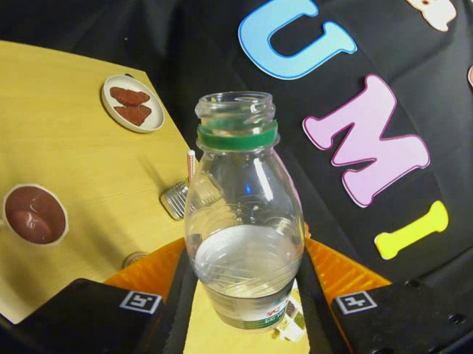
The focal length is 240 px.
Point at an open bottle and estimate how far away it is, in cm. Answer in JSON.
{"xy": [243, 215], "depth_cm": 9.1}
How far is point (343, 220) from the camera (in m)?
0.660
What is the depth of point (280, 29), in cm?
64.1
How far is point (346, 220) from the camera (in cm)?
65.8
